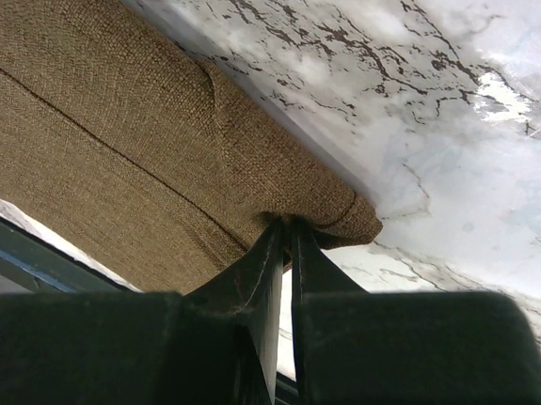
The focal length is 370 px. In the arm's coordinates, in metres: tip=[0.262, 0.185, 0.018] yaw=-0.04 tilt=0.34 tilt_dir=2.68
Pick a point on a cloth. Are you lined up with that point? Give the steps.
Cloth: pixel (135, 150)
Spot straight below the gripper: (294, 216)
Offset right in the image ≈ -0.062 m
Offset up in the image ≈ 0.027 m
Image right, in the arm's axes = (cos(yaw), sin(yaw)) = (cos(-0.04), sin(-0.04)) = (0.999, -0.040)
Image up, in the arm's axes = (-sin(yaw), cos(yaw)) = (0.040, 0.999)
Move = offset right × image right + offset up × image up = -0.062 × (0.999, -0.040) + 0.027 × (0.040, 0.999) = (-0.061, 0.029) m
New position = tip + move = (0.262, 0.185) + (-0.061, 0.029) = (0.201, 0.214) m
Length of the move = √((-0.061)² + 0.029²) = 0.068 m
Lined up (within 0.02 m)? 0.068 ≥ 0.02, so no
